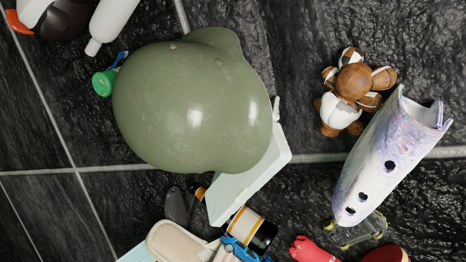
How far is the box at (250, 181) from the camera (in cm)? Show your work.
Endpoints: (278, 96), (211, 226)
True span ≈ 22.6 cm
Apparent span = sqrt((278 - 211)^2 + (226 - 96)^2) = 146 px
Focal length ≈ 330 px
Distance = focal length * true span / apparent span = 330 * 22.6 / 146 = 51.1 cm
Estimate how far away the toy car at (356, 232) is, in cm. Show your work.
Endpoints: (326, 236), (387, 223)
True span ≈ 9.7 cm
Apparent span = sqrt((387 - 326)^2 + (236 - 223)^2) = 62 px
Distance = focal length * true span / apparent span = 330 * 9.7 / 62 = 51.6 cm
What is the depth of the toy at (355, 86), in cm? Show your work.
Endpoints: (363, 56), (320, 130)
True span ≈ 11.2 cm
Apparent span = sqrt((363 - 320)^2 + (130 - 56)^2) = 86 px
Distance = focal length * true span / apparent span = 330 * 11.2 / 86 = 43.0 cm
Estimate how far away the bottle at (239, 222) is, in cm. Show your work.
Endpoints: (190, 186), (270, 243)
True span ≈ 18.4 cm
Apparent span = sqrt((270 - 190)^2 + (243 - 186)^2) = 98 px
Distance = focal length * true span / apparent span = 330 * 18.4 / 98 = 62.0 cm
